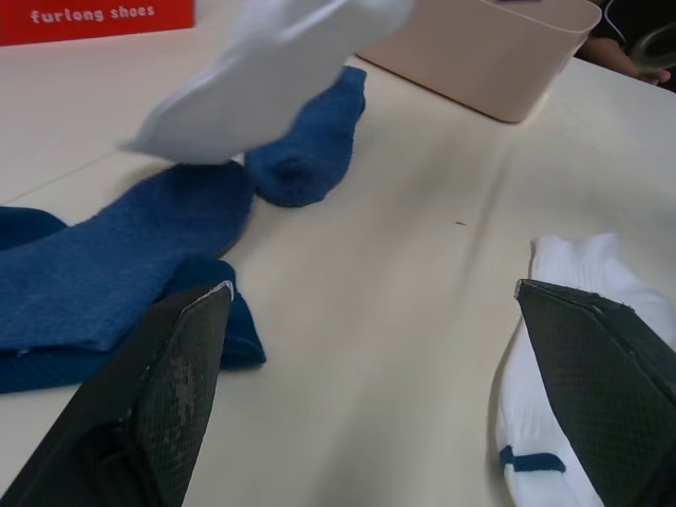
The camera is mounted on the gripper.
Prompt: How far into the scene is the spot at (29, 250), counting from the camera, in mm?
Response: About 195 mm.

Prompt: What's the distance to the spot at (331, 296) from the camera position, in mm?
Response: About 235 mm.

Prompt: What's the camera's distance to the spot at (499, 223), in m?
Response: About 0.308 m.

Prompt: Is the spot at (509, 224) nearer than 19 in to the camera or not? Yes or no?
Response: Yes.

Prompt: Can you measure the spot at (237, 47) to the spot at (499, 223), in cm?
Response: About 22.4 cm.

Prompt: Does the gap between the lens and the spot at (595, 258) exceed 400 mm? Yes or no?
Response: No.

